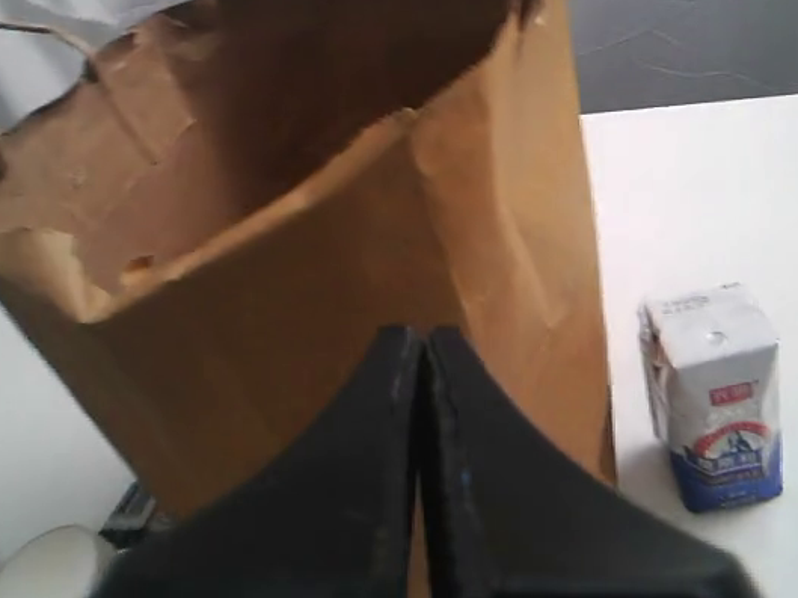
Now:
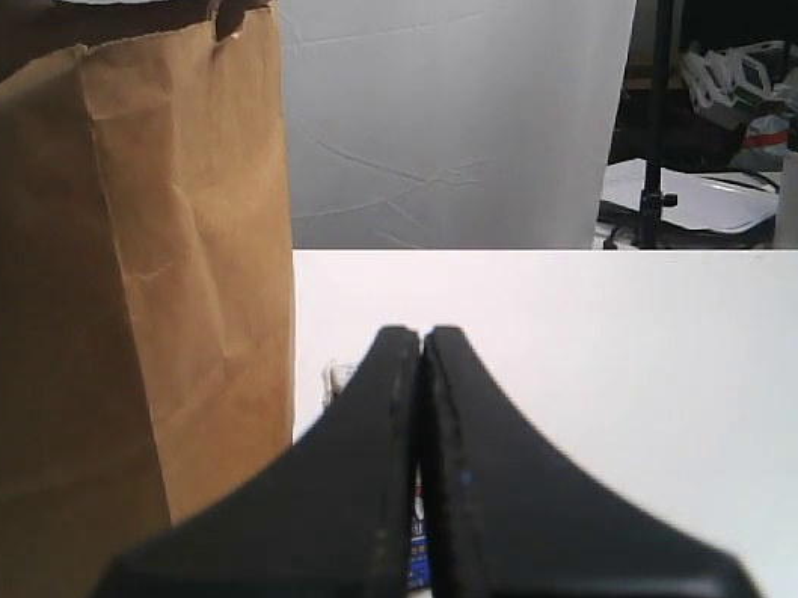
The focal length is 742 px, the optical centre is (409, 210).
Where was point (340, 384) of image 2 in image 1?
[658, 328]
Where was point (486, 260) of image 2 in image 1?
[788, 113]
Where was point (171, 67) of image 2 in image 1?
[486, 94]
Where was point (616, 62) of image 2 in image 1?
out of view
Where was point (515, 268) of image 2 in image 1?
out of view
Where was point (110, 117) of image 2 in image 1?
[440, 168]
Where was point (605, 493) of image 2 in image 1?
on the gripper
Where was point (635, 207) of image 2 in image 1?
out of view
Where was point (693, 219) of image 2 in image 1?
out of view
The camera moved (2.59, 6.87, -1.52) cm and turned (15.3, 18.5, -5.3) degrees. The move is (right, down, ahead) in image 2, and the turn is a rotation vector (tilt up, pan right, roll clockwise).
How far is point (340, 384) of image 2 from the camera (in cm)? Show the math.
Match in image 1: (658, 328)
Lens distortion: small
With the camera's turn undone = (658, 328) rotated by (-15.3, -18.5, 5.3) degrees = (397, 547)
Disparity in y = 547 − 384 = 163 px
Pixels from centre = 547 − 210 = 337 px
Depth = (focal length × move down − pixels from centre × move ahead) / disparity = (742 × 6.87 − 337 × (-1.52)) / 163 = (5097.54 − (-512.24)) / 163 = 5609.78 / 163 = 34.4 cm
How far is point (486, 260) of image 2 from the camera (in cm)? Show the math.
Match in image 1: (788, 113)
Lens distortion: small
With the camera's turn undone = (788, 113) rotated by (-15.3, -18.5, 5.3) degrees = (519, 335)
Disparity in y = 335 − 260 = 75 px
Pixels from centre = 335 − 210 = 125 px
Depth = (focal length × move down − pixels from centre × move ahead) / disparity = (742 × 6.87 − 125 × (-1.52)) / 75 = (5097.54 − (-190)) / 75 = 5287.54 / 75 = 70.5 cm
